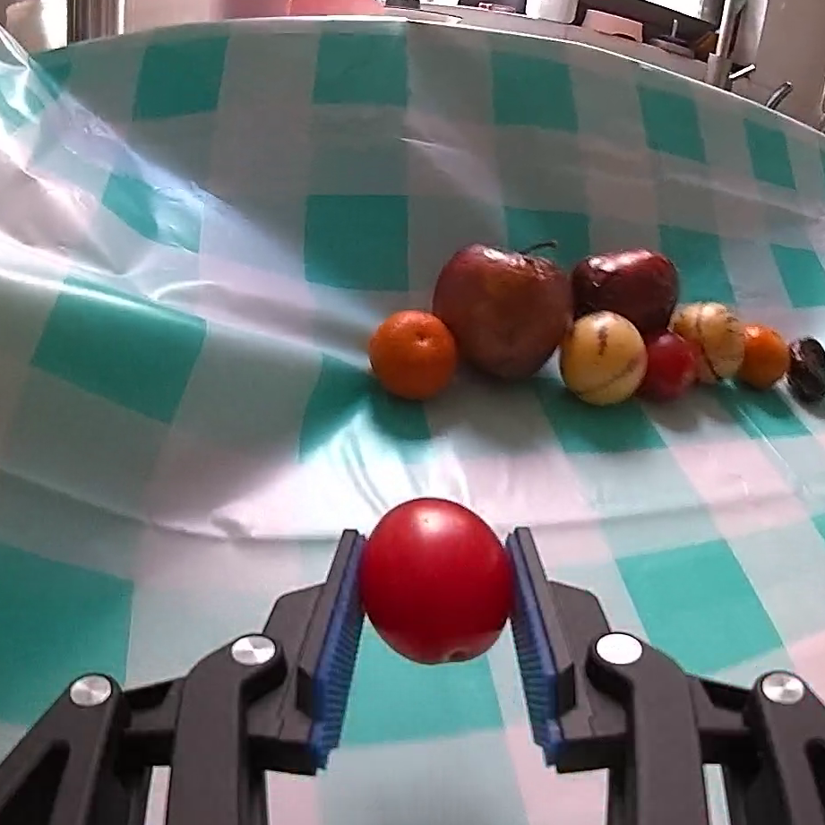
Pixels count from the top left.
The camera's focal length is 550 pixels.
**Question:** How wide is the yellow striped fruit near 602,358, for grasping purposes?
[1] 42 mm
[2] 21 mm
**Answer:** 1

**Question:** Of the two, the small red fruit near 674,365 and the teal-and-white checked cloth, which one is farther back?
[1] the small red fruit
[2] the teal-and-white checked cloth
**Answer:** 1

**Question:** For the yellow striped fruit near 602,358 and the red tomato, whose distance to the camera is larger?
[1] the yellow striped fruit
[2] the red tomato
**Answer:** 1

